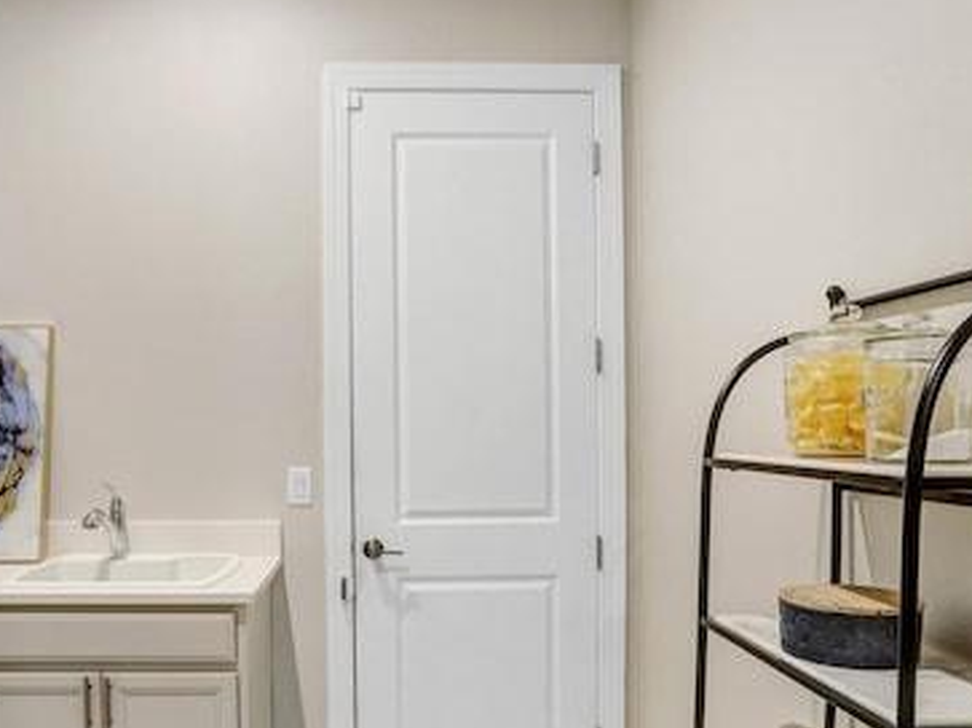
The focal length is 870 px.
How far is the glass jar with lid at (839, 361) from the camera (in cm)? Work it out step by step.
Edges: (840, 287), (818, 456)
True span: about 24.5 cm
Span in pixels = sqrt((840 - 818)^2 + (456 - 287)^2) = 170 px
Depth = focal length * true span / span in pixels = 870 * 24.5 / 170 = 125.4 cm
